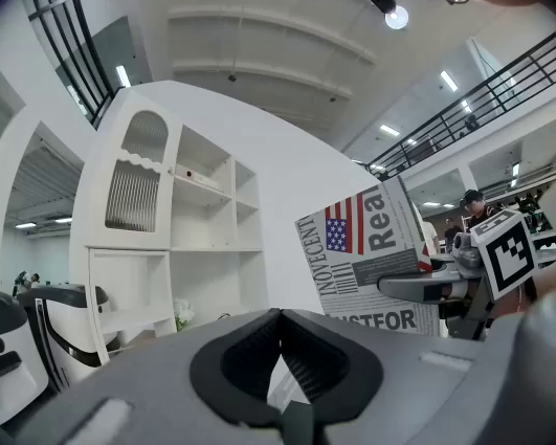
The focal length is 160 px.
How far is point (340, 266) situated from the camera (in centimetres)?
22.1

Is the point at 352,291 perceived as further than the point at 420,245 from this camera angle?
Yes

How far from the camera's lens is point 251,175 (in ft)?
4.113

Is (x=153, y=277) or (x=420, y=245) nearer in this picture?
(x=420, y=245)

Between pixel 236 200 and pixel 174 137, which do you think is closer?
pixel 174 137

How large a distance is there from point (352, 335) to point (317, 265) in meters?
0.185

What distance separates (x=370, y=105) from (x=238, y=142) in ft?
13.858

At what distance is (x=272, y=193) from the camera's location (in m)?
1.348

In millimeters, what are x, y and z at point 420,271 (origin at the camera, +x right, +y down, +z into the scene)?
(176, 57, 150)

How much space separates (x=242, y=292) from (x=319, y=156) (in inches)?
67.54

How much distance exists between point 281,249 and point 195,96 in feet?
5.943

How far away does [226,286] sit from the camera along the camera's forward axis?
116.0 centimetres

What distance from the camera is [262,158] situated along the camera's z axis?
1425 millimetres

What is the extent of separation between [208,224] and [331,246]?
3.122 feet

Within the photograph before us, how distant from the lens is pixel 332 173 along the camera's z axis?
1.836 meters

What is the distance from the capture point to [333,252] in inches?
9.00

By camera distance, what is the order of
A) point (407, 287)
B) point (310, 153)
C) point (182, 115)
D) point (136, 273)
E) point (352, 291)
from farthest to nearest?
point (310, 153) → point (182, 115) → point (136, 273) → point (352, 291) → point (407, 287)

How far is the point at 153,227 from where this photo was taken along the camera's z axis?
0.491 m

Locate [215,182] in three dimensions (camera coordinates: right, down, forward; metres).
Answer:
(-0.348, -0.225, 0.838)

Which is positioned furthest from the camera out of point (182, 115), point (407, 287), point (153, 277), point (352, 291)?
point (182, 115)

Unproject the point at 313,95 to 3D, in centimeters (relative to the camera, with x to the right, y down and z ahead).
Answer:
(91.0, -326.5, 345.4)

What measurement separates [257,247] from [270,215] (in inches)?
11.34

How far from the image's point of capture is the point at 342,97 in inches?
137.92
